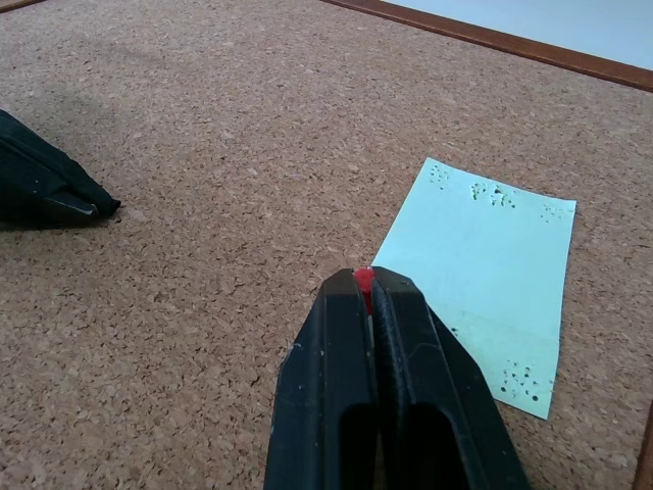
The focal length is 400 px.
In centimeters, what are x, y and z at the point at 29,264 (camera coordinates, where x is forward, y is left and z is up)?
(11.7, 8.6, -0.6)

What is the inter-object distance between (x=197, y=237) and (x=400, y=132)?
88 millimetres

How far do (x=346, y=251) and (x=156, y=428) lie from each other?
0.217 ft

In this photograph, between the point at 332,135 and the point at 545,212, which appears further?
the point at 332,135

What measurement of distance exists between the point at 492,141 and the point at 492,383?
9.9 cm

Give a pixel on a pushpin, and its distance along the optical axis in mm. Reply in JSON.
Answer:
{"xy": [362, 277], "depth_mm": 96}

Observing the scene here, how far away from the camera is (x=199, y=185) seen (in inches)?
5.45

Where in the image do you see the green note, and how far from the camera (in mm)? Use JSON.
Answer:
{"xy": [489, 277], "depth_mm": 113}

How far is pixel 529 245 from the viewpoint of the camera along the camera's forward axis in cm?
12.1

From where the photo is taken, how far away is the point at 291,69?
0.19 m

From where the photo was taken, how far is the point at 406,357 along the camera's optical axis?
6.5 centimetres

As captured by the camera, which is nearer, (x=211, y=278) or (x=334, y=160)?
(x=211, y=278)

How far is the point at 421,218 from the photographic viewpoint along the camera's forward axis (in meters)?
0.13

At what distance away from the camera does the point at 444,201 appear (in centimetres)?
13.3

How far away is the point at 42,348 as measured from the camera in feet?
0.33

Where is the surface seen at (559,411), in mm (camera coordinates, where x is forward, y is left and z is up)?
(89, -53, -38)

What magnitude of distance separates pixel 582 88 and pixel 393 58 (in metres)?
0.09

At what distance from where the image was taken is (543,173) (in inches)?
5.63

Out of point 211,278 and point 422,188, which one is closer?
point 211,278
